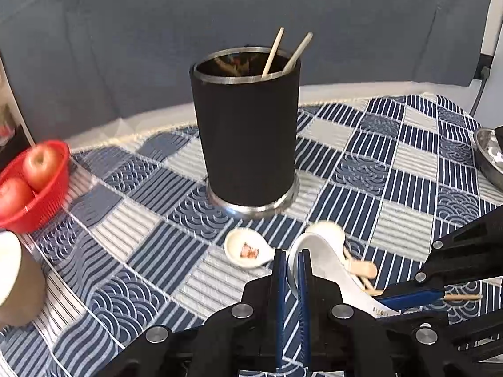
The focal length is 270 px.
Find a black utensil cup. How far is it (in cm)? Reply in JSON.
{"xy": [246, 114], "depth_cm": 22.4}
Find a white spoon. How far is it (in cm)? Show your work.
Location: (239, 236)
Edges: (230, 231), (261, 265)
Apparent size = √((261 − 230)² + (265 − 231)²) = 46 px
Real size ≈ 4.6 cm
Distance from the camera = focal length × real size / apparent size = 270 × 4.6 / 46 = 27.0 cm
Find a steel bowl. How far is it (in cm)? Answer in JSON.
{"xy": [491, 162], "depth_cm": 34.2}
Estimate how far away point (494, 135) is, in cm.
40.8
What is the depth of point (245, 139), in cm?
24.2
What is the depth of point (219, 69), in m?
0.27
